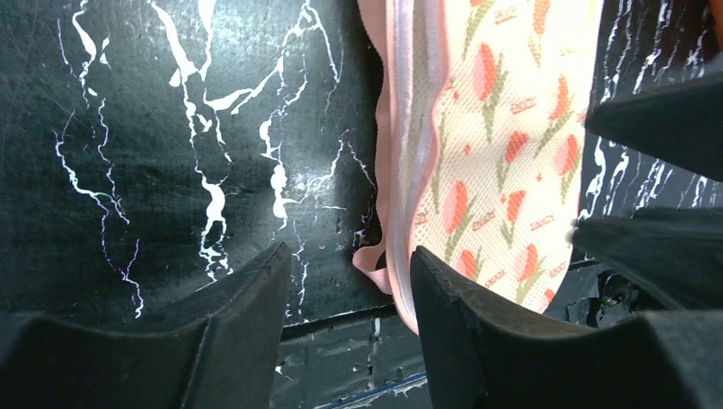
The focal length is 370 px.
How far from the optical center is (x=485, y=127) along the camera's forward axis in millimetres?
211

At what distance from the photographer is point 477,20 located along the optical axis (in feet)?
0.605

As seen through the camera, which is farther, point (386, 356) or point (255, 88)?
point (386, 356)

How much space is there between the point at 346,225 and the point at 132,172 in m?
0.115

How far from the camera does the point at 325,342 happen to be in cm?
24.2

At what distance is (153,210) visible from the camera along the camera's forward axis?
0.555 feet

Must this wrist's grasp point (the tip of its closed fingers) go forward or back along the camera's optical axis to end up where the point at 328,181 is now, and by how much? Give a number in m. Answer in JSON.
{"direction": "forward", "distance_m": 0.060}

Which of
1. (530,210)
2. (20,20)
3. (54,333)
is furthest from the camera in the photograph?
(530,210)

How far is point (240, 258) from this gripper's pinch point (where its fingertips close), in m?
0.075

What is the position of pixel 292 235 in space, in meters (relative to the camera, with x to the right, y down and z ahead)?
(-0.035, 0.015, 0.207)

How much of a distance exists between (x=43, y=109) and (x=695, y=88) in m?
0.256

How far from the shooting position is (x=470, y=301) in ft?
0.285

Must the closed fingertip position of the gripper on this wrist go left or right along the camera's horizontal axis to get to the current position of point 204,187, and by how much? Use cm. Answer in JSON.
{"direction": "left", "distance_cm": 7.0}

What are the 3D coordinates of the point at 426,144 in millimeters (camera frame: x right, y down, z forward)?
(35, -31, 180)

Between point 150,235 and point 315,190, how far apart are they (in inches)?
3.33

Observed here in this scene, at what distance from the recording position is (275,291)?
123 mm

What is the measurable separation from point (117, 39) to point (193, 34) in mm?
29

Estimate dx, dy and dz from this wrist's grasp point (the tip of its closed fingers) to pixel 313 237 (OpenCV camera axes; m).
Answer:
(-0.022, -0.001, 0.064)

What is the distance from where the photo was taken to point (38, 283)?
15.5 cm

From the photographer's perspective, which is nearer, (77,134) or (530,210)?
(77,134)

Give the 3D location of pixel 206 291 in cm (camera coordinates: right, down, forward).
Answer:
(-3.8, 2.1, 9.3)

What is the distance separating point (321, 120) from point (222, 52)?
5.7 centimetres

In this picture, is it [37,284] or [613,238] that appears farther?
[37,284]

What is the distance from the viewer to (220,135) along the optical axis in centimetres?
17.5

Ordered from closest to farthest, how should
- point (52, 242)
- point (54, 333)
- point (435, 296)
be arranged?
1. point (54, 333)
2. point (435, 296)
3. point (52, 242)

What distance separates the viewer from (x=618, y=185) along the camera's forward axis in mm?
371

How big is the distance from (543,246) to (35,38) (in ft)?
1.016
